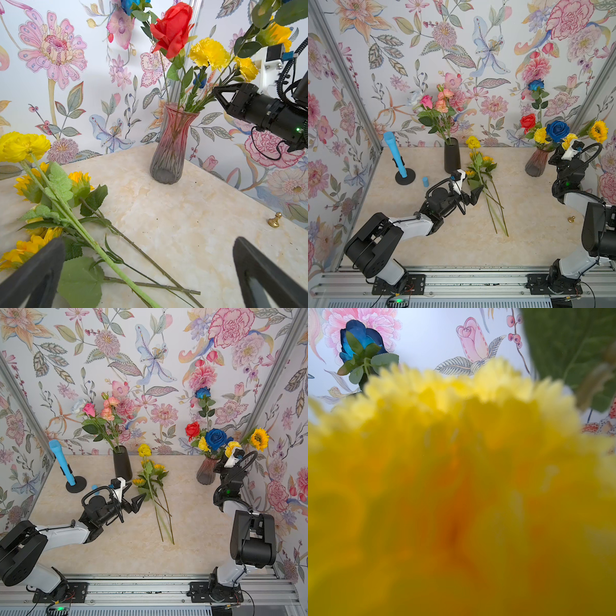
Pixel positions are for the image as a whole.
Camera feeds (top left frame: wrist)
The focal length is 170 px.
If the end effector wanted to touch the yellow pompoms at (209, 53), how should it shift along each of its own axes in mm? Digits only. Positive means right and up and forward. [109, 93, 292]
